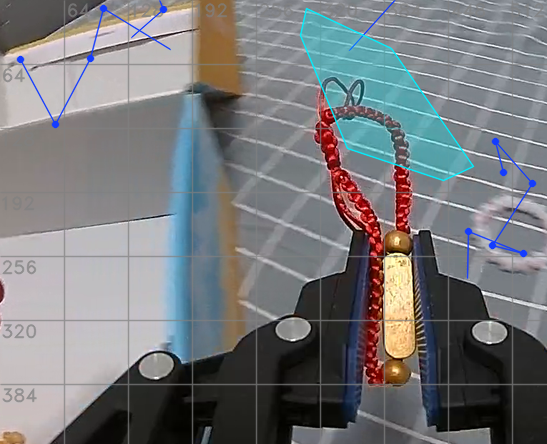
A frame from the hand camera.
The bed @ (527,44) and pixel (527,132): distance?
197 millimetres
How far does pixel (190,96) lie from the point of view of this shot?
280 millimetres
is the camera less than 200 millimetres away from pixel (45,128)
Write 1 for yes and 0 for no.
0
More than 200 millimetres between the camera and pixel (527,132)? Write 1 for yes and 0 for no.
1
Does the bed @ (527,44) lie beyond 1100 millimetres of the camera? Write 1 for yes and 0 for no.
0
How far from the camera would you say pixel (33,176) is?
338 millimetres
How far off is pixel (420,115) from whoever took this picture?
420 millimetres
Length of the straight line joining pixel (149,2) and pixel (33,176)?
568 millimetres
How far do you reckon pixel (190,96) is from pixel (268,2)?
488 millimetres
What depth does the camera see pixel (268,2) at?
677 millimetres
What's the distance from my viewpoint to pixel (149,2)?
761 millimetres
